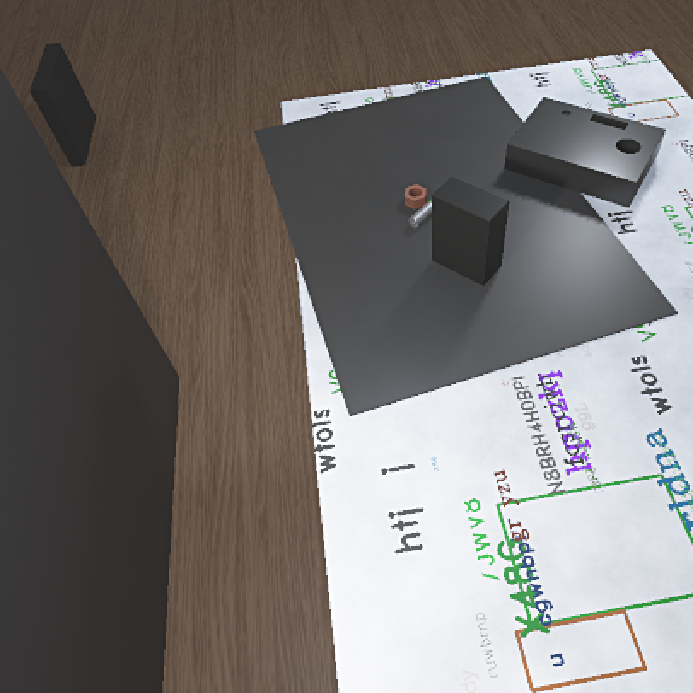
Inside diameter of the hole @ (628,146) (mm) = 30
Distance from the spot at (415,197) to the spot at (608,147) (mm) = 241
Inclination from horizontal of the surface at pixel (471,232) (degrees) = 90
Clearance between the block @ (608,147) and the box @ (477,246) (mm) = 150
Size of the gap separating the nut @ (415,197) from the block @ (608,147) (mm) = 113
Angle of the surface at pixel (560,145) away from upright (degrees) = 90
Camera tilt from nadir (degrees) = 37
